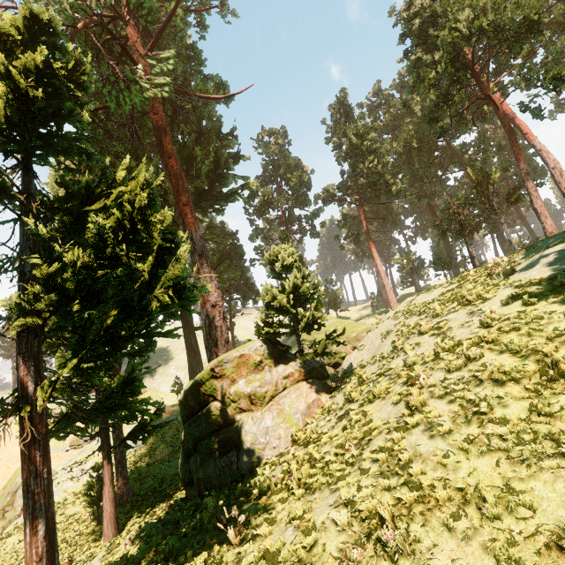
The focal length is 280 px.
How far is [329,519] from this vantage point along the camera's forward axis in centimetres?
547

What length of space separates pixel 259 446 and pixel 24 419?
8207mm

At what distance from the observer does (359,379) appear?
11.8 m

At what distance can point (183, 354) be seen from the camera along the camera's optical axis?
72875mm

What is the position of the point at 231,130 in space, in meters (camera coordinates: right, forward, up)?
(-6.24, 34.72, 18.72)

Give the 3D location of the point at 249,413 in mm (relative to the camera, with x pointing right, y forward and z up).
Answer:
(-1495, 12758, -5920)

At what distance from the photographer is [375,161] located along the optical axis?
3372 cm

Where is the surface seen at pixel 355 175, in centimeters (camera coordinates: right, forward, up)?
(941, 3650, 1386)

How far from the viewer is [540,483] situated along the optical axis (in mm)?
4281

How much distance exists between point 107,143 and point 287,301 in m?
24.8

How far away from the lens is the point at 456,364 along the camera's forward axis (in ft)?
25.2

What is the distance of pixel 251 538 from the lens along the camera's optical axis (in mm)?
6488

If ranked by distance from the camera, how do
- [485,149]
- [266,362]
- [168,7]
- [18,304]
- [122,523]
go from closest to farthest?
[18,304] → [266,362] → [122,523] → [168,7] → [485,149]

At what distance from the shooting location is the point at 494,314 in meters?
8.77

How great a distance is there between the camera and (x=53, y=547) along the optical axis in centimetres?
593

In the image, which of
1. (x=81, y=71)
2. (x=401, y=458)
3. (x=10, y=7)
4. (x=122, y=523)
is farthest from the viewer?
(x=10, y=7)

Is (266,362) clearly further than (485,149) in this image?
No

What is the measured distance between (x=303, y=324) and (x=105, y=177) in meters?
10.0

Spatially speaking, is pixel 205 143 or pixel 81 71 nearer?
pixel 81 71

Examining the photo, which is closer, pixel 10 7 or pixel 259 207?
pixel 10 7

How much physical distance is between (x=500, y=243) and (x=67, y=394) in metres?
46.5

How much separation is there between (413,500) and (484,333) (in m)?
5.32

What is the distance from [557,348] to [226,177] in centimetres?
2879
